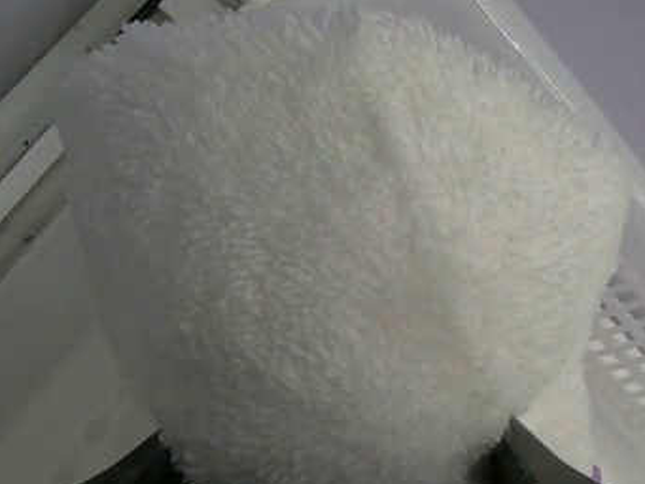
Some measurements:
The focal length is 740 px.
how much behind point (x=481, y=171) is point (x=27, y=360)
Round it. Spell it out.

thirteen centimetres

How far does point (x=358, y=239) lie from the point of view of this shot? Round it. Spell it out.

eleven centimetres

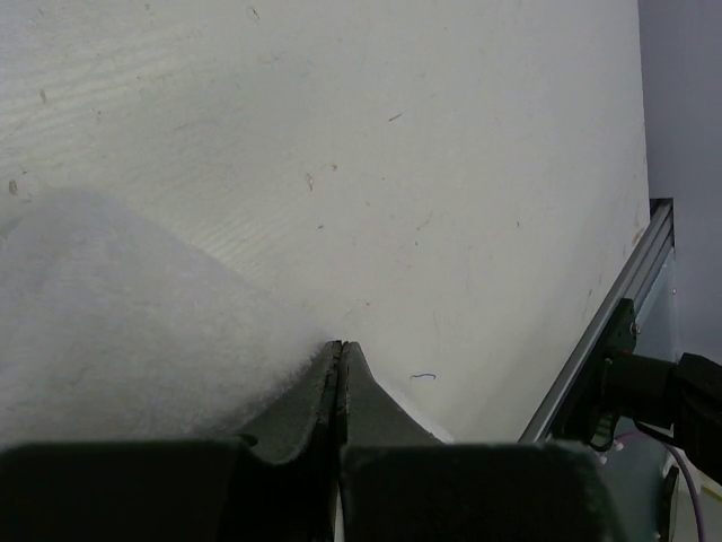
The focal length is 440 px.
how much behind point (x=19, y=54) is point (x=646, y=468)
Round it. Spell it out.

fifty-two centimetres

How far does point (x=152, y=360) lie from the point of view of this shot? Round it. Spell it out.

fifteen centimetres

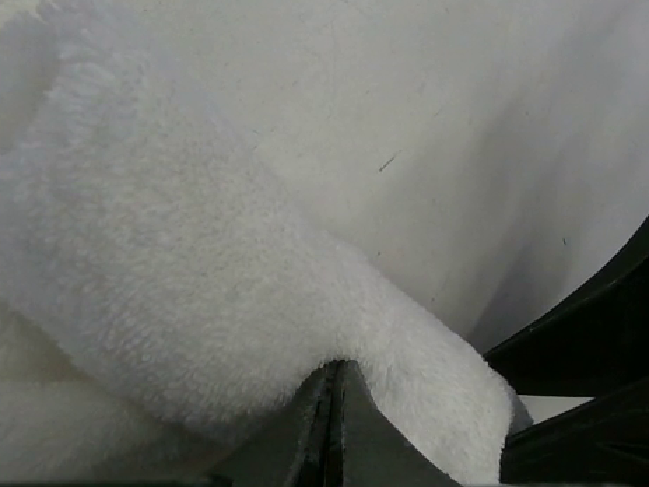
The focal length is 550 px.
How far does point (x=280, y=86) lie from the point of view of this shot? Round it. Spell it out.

sixteen centimetres

